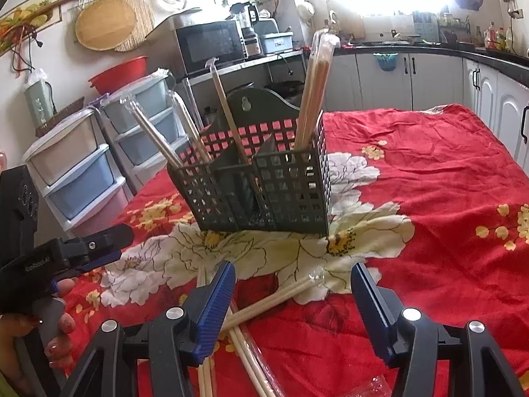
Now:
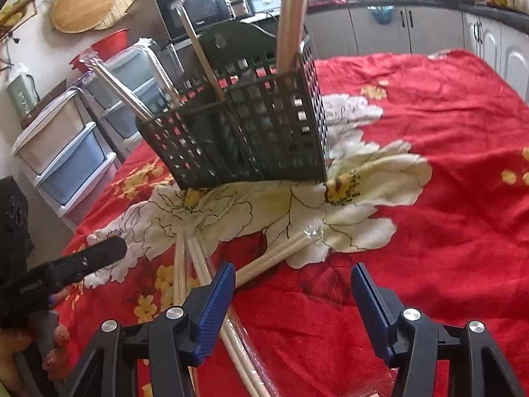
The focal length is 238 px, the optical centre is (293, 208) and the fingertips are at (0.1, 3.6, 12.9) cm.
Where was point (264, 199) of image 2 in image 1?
[276, 247]
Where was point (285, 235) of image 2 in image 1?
[293, 278]
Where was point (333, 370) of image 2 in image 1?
[329, 381]
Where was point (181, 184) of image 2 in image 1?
[202, 225]
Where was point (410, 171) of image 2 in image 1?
[396, 230]
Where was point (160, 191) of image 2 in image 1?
[181, 229]
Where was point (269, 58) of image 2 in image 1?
[287, 125]
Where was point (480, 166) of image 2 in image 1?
[457, 224]
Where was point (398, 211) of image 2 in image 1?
[384, 262]
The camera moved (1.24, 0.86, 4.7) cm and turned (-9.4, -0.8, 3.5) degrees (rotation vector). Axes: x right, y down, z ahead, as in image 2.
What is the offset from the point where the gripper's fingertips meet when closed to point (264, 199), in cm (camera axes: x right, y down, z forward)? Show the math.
Same point in image 1: (276, 247)
Lens distortion: small
With the camera's turn undone = (276, 247) rotated by (9.4, 0.8, -3.5) degrees = (281, 208)
Disparity in x = 281 - 264 = 17 px
Pixels from centre = 281 - 293 = -12 px
Depth = (focal length * move right - pixels from centre * move ahead) / disparity = (238 * 1.24 - (-12) * 4.7) / 17 = (295.12 - (-56.4)) / 17 = 351.52 / 17 = 20.7 cm
Right of the camera = (x - centre x) * depth / focal length = (264 - 293) * 20.7 / 238 = -2.5 cm
Down from the camera = (y - centre y) * depth / focal length = (199 - 208) * 20.7 / 238 = -0.8 cm
From the fingertips = (right, down, depth) - fingertips = (-2.5, -0.8, 20.7) - (0.1, 3.6, 12.9) = (-2.6, -4.4, 7.8) cm
Is that point where the fingertips would close? no
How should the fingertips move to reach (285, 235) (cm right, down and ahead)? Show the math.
Same point in image 1: (293, 278)
Lens distortion: small
With the camera's turn undone = (293, 278) rotated by (9.4, 0.8, -3.5) degrees = (299, 237)
Disparity in x = 299 - 285 = 14 px
Pixels from centre = 299 - 293 = 6 px
Depth = (focal length * move right - pixels from centre * move ahead) / disparity = (238 * 1.24 - 6 * 4.7) / 14 = (295.12 - 28.2) / 14 = 266.92 / 14 = 19.1 cm
Right of the camera = (x - centre x) * depth / focal length = (285 - 293) * 19.1 / 238 = -0.6 cm
Down from the camera = (y - centre y) * depth / focal length = (235 - 208) * 19.1 / 238 = 2.2 cm
From the fingertips = (right, down, depth) - fingertips = (-0.6, 2.2, 19.1) - (0.1, 3.6, 12.9) = (-0.7, -1.4, 6.2) cm
Is that point where the fingertips would close? no
